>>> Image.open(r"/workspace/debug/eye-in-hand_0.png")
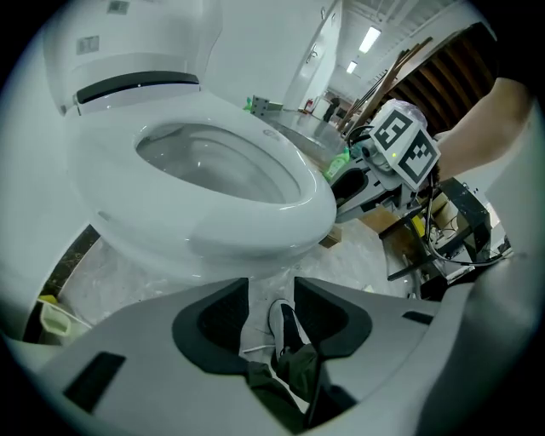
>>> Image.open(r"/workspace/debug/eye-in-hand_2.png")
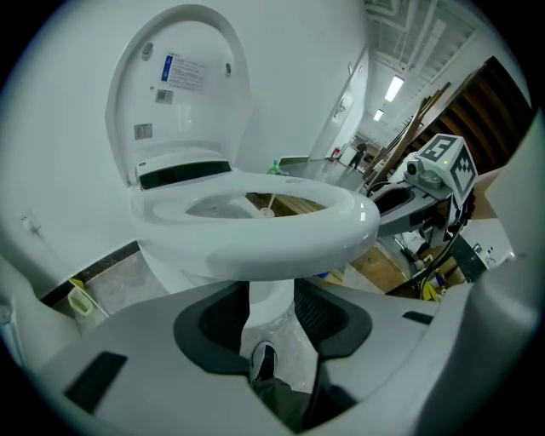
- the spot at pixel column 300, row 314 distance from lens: 97 mm
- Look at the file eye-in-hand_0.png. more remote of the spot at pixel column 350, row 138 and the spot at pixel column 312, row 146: the spot at pixel column 350, row 138
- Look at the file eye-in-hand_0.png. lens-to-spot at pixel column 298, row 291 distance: 90 mm
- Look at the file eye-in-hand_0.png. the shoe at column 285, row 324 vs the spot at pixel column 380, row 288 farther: the spot at pixel column 380, row 288
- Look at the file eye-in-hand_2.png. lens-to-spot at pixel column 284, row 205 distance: 1077 mm
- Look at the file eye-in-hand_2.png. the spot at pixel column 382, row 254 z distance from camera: 934 mm
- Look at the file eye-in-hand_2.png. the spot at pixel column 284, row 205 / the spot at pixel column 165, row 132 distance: 921 mm
